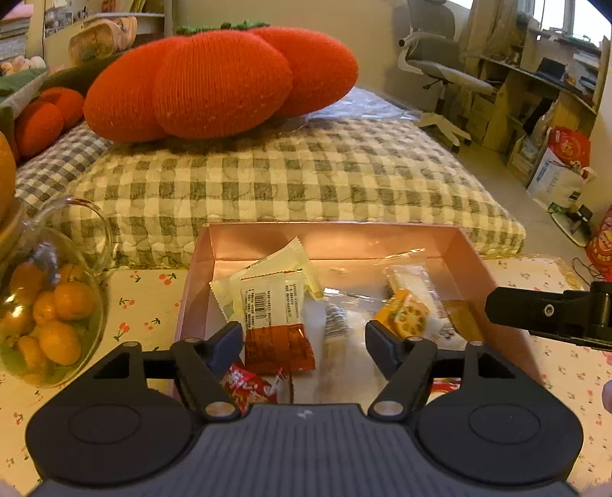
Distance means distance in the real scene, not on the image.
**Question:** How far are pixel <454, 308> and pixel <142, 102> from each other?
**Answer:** 13.6in

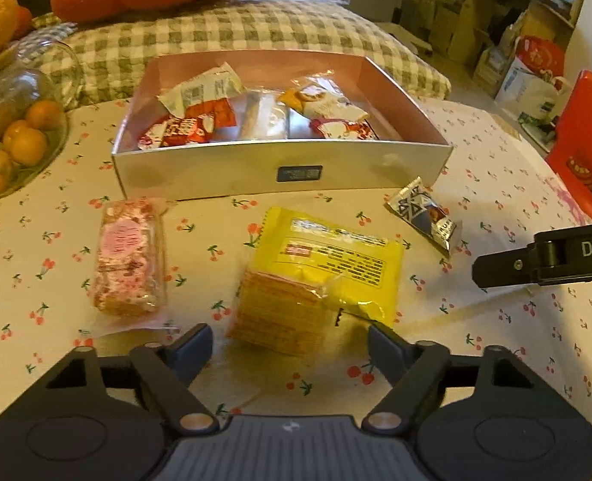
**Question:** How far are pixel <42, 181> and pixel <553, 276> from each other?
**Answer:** 14.5in

